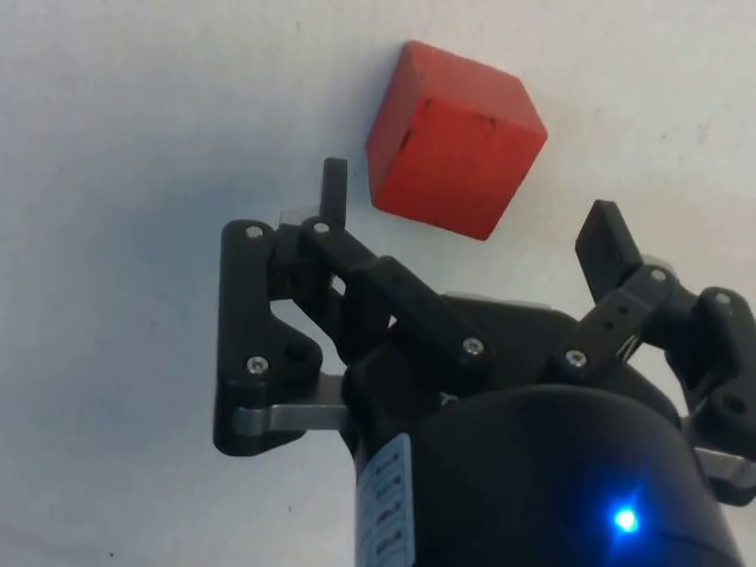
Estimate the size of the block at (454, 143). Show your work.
Real size ≈ 6.7 cm
Endpoints: (424, 221), (486, 65)
Size in the image = √((486 − 424)² + (221 − 65)²) = 168 px
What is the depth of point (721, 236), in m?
0.350
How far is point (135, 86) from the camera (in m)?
0.288
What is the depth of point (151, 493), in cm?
45.8
